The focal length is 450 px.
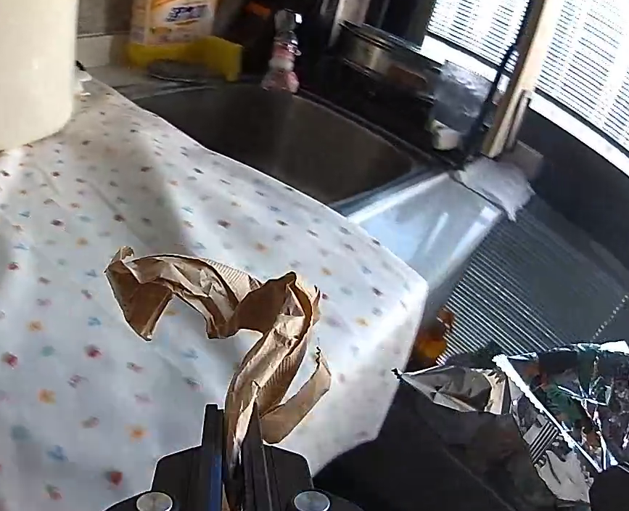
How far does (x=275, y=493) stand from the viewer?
0.256ft

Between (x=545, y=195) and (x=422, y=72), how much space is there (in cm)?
34.0

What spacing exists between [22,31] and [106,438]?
328 mm

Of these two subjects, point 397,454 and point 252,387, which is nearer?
point 252,387

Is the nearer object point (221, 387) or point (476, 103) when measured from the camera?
point (221, 387)

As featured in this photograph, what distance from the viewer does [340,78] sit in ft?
2.218

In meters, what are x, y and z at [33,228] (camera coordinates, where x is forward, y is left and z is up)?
(0.269, 0.195, 0.024)

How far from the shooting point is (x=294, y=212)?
0.361m

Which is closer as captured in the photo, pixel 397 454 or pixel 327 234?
pixel 327 234

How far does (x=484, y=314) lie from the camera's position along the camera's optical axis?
897 millimetres

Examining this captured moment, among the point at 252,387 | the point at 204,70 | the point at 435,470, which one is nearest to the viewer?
the point at 252,387

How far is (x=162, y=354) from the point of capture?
223 mm

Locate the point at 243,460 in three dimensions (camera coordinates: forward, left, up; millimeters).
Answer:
(91, 15, -46)

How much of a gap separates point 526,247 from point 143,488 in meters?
0.823

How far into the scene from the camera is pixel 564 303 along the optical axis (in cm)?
79.4

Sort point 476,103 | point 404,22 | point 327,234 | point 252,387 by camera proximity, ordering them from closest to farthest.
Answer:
point 252,387 → point 327,234 → point 476,103 → point 404,22

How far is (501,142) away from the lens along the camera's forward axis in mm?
587

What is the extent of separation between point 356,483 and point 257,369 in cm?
117.5

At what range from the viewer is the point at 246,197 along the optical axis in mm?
358

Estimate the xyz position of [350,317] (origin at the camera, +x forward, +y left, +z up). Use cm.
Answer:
(29.4, -2.4, -4.0)

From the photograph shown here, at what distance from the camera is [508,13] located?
2.349ft

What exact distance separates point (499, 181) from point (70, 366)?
630 millimetres

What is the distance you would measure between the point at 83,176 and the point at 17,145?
8.6 centimetres
